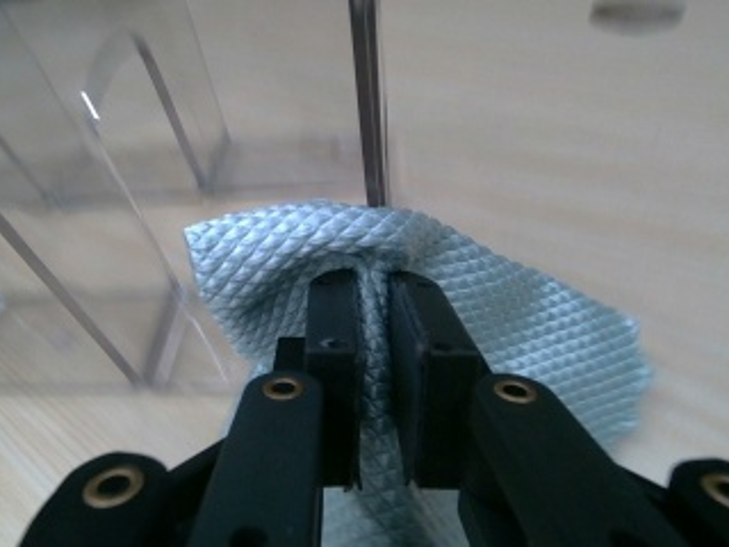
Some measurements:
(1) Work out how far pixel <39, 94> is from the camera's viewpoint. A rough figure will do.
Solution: 32 cm
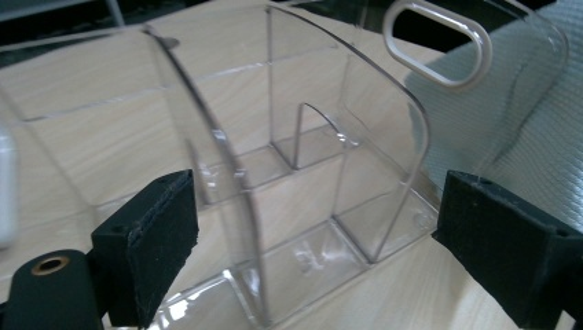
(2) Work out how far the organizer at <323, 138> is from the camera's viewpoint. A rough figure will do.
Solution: 30 cm
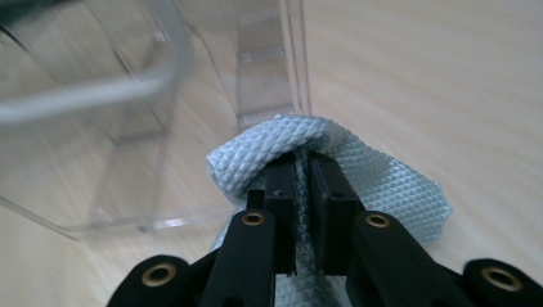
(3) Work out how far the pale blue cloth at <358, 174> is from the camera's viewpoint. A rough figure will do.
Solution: 11 cm
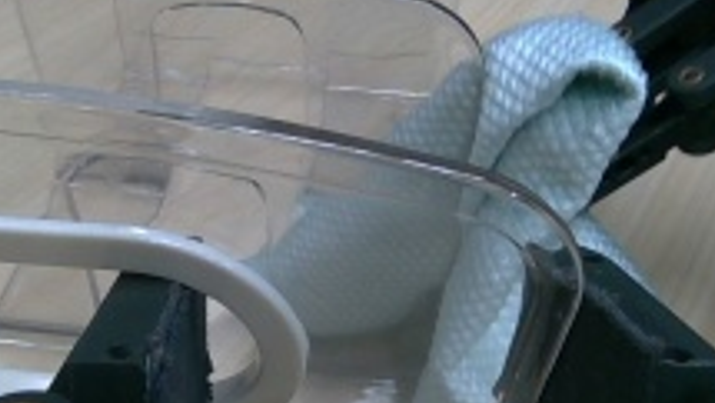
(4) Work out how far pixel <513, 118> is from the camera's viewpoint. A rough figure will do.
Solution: 14 cm
